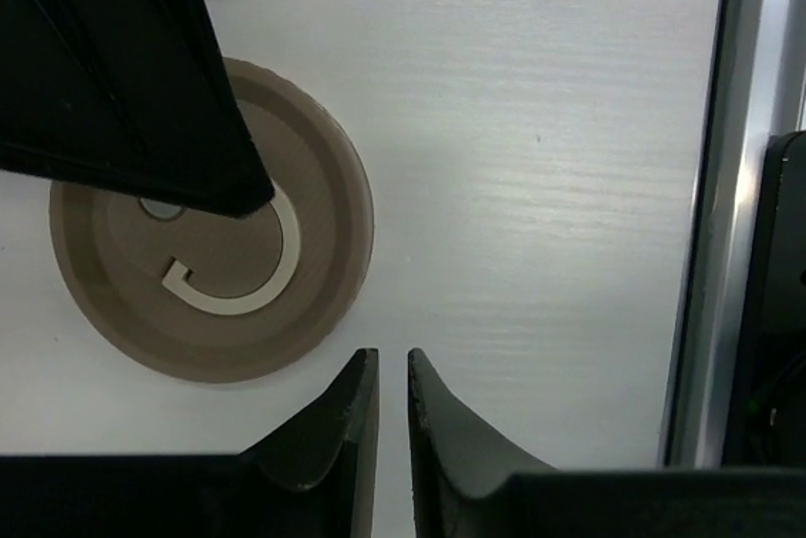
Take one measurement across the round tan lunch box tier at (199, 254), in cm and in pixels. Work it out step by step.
Actual span: about 11.5 cm
Endpoints: (98, 328), (351, 144)
Span in the image = sqrt((351 - 98)^2 + (328 - 144)^2) = 313 px
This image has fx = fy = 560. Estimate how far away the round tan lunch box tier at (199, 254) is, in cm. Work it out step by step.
Distance = focal length * actual span / span in the image = 560 * 11.5 / 313 = 20.6 cm
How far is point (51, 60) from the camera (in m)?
0.106
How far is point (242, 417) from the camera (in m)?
0.226
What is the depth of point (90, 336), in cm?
22.3
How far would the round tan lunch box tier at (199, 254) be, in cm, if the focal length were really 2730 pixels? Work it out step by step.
Distance = focal length * actual span / span in the image = 2730 * 11.5 / 313 = 100.3 cm
